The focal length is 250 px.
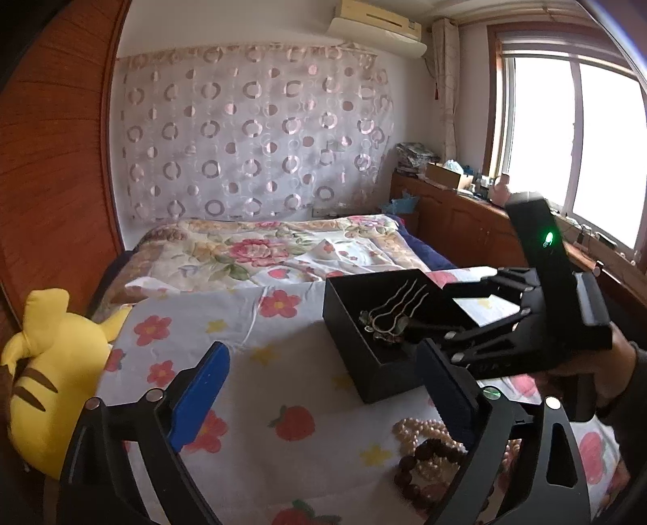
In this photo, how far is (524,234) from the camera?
10.7cm

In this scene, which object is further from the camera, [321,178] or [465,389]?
[321,178]

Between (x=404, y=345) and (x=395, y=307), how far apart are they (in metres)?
0.054

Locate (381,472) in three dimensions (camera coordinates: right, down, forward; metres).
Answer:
(0.045, 0.151, 0.142)

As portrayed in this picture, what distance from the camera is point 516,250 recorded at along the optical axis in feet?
3.604

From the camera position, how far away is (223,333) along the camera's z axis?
0.261 metres

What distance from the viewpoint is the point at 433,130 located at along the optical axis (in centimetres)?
189.8

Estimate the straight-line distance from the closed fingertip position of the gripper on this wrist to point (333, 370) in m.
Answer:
0.118

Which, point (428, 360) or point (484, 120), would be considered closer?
point (428, 360)

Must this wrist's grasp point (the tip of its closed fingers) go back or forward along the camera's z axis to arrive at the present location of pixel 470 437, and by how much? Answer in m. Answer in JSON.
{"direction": "back", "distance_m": 0.076}

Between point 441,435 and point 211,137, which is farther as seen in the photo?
point 211,137

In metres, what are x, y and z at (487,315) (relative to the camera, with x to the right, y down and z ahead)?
(0.249, 0.061, 0.316)

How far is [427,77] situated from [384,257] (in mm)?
2087

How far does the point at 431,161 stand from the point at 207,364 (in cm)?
233.7

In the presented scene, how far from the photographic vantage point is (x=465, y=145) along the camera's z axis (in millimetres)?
1686

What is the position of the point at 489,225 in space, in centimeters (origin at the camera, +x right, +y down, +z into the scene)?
(102.9, -30.7, 126.4)

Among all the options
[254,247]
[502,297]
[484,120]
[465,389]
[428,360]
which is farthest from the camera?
[484,120]

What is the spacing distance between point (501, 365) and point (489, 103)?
223.3 cm

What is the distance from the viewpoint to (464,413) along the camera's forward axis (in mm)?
61

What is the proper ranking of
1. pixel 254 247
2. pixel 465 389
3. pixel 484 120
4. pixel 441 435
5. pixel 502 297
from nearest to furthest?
pixel 465 389
pixel 441 435
pixel 502 297
pixel 254 247
pixel 484 120

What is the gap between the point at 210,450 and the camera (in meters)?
0.145

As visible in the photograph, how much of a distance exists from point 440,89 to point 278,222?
1.889 m

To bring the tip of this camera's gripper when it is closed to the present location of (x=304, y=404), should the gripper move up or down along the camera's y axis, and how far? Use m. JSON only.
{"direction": "down", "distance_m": 0.079}

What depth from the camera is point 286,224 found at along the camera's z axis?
130.2 cm

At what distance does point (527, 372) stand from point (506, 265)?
1.454 metres

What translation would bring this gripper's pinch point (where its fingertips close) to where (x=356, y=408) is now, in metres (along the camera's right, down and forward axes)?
(0.029, 0.083, 0.065)

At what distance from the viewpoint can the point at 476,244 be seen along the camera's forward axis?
4.564 feet
